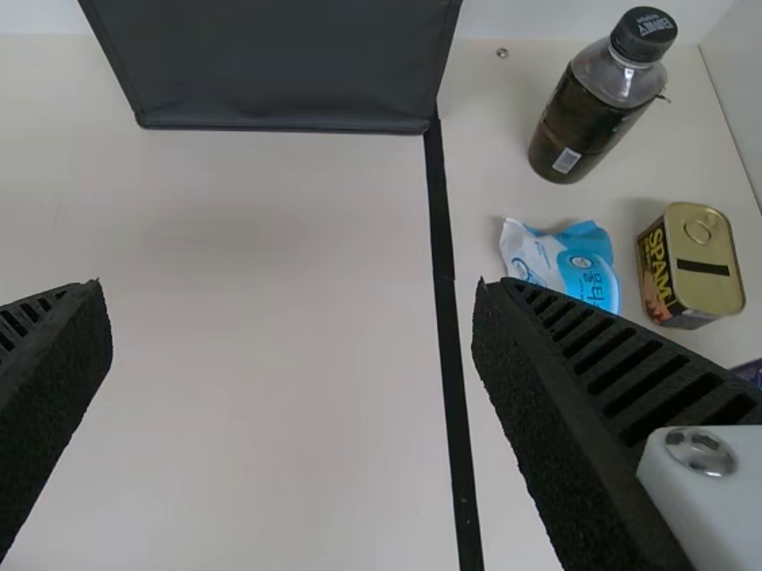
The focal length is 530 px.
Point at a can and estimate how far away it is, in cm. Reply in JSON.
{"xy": [688, 260], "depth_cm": 44.6}
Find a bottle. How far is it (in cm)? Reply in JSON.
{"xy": [609, 84], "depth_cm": 42.0}
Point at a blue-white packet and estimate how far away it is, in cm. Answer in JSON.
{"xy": [570, 260], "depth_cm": 42.9}
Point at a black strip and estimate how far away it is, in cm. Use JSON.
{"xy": [435, 172], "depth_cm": 53.0}
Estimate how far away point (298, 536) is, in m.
0.388
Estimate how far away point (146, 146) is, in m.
0.534
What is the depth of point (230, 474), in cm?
40.5
